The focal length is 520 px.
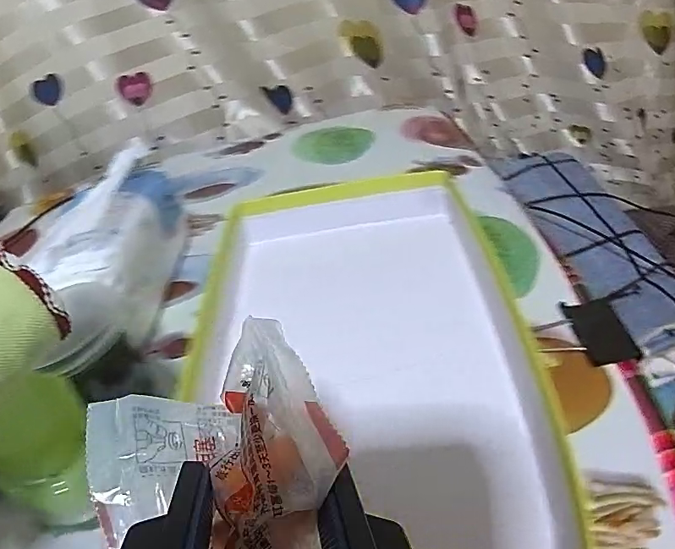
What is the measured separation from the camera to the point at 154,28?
0.632 m

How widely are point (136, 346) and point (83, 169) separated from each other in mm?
522

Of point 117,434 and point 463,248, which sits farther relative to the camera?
point 463,248

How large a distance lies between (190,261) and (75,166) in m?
0.419

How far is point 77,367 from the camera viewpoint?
0.212 meters

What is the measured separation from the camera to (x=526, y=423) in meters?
0.210

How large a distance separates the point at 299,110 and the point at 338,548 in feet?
2.202

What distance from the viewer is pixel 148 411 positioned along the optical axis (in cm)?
12.9

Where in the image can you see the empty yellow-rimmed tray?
(525,322)

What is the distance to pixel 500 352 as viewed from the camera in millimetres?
248

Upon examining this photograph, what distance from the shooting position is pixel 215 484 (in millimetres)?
106

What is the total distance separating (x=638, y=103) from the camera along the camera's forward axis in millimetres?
709

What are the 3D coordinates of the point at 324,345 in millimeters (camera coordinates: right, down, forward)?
(-7, 37, 274)

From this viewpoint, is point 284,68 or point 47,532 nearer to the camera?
point 47,532

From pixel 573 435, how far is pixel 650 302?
418 mm

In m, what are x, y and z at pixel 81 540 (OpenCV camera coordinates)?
(-0.113, 0.118, 0.191)

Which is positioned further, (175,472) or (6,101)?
(6,101)

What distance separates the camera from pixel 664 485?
17.4cm
